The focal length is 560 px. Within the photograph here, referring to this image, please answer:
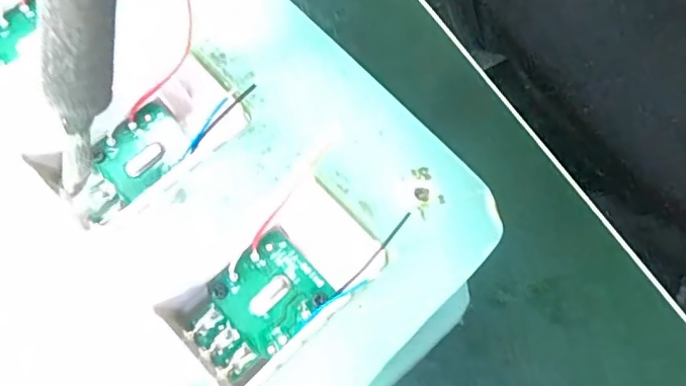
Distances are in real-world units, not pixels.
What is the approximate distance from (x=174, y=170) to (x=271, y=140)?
16mm

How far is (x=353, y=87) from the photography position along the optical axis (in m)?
0.095

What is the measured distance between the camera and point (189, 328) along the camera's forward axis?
0.090m

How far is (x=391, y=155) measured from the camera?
0.299ft

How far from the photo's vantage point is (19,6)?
0.108 m

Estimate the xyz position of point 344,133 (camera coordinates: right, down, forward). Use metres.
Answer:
(0.000, -0.010, 0.092)

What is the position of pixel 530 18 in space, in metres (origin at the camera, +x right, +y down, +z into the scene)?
(0.079, -0.073, 0.235)

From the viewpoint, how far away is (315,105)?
0.308 feet

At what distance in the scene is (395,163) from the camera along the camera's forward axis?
0.091 m

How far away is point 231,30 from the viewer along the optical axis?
3.84 inches

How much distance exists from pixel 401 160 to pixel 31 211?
0.059 metres

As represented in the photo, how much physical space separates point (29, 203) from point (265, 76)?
4.2 centimetres

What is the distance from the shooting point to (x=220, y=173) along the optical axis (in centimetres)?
9.0

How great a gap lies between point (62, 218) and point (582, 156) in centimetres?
22.4

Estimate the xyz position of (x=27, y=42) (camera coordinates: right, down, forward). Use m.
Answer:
(-0.057, -0.028, 0.106)

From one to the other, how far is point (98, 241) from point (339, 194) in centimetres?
3.7

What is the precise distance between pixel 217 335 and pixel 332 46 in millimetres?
52

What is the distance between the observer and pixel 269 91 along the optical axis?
0.095 m
